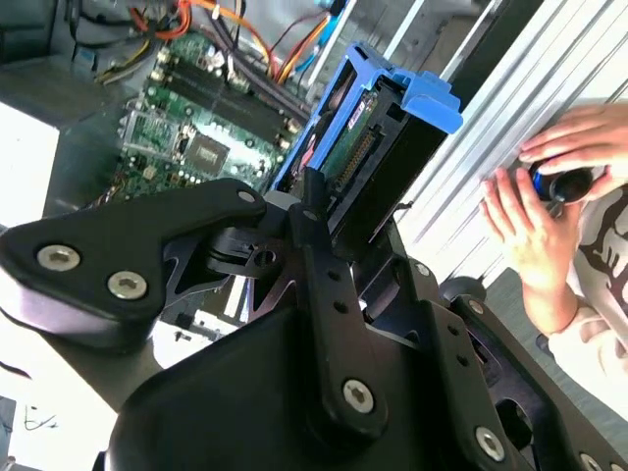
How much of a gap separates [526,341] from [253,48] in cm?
179.8

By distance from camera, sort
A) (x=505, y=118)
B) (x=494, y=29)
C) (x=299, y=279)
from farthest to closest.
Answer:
(x=505, y=118), (x=494, y=29), (x=299, y=279)

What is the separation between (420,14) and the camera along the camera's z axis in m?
0.39

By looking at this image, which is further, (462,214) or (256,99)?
(462,214)

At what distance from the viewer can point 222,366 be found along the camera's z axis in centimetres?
6.6

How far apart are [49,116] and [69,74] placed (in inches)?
4.19

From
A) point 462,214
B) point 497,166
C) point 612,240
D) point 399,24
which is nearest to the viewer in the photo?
point 399,24

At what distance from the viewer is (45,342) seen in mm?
63

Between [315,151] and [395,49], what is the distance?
30.2 centimetres

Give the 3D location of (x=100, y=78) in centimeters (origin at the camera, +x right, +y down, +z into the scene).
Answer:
(-22.2, -16.1, 40.1)

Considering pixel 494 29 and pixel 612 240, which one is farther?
pixel 612 240

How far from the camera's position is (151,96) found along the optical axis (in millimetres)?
423

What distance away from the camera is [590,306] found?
63.8cm

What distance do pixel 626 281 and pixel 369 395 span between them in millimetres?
676

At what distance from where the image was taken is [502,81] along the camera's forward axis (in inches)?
16.81

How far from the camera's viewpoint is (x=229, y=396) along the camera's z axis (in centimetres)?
6.2

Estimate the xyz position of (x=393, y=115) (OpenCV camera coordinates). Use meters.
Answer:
(0.026, -0.037, 0.123)

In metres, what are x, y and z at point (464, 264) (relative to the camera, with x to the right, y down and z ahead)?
(0.214, 0.044, 0.546)

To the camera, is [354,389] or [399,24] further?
[399,24]

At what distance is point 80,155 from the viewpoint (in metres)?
0.36

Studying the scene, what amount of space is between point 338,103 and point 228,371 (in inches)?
5.06

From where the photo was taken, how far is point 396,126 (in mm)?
121
